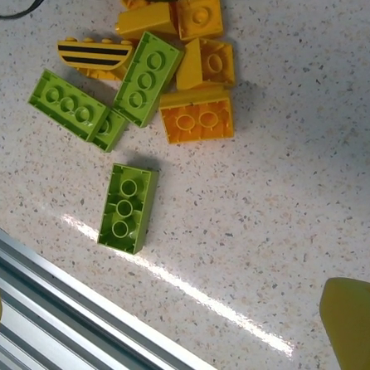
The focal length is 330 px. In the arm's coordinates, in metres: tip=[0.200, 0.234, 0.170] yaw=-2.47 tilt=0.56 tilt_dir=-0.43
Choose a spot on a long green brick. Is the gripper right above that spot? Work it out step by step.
Long green brick: pixel (65, 105)
Where the gripper would land: (217, 226)
Error right in the image ≈ -0.114 m
Error up in the image ≈ 0.097 m
Image right, in the arm's axes = (cos(yaw), sin(yaw)) = (cos(-2.47), sin(-2.47)) = (-0.783, -0.622)
Image up, in the arm's axes = (-sin(yaw), cos(yaw)) = (0.622, -0.783)
Move = error right × image right + error up × image up = -0.114 × (-0.783, -0.622) + 0.097 × (0.622, -0.783) = (0.150, -0.005) m
Goal = tip + move = (0.200, 0.234) + (0.150, -0.005) = (0.350, 0.229) m
Length of the move = √(0.150² + (-0.005)²) = 0.150 m
Lined up (within 0.02 m)? 0.150 ≥ 0.02, so no
